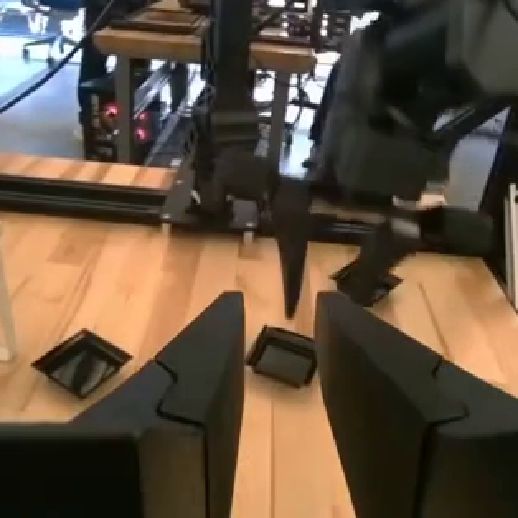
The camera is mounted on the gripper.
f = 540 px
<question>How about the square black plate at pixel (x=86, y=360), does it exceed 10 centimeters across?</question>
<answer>no</answer>
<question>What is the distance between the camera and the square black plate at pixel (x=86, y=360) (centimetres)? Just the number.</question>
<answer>47.1</answer>
